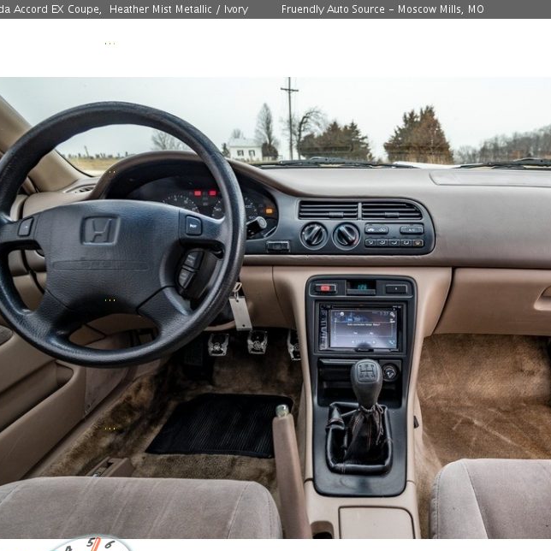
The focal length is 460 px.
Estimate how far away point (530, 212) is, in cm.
88.0
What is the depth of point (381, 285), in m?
0.90
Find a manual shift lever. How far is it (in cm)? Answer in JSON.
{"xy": [360, 426], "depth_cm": 80.2}
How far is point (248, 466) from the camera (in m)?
1.01
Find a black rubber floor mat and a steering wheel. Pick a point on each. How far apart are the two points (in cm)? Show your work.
Black rubber floor mat: pixel (222, 426), depth ≈ 112.0 cm
Steering wheel: pixel (108, 246), depth ≈ 63.8 cm
Gap in the image plane ≈ 37.7 cm
Depth gap = 112.0 - 63.8 = 48.2 cm
Straight-line distance = √(gap in the image plane² + depth gap²) = √(37.7² + 48.2²) = 61.2 cm
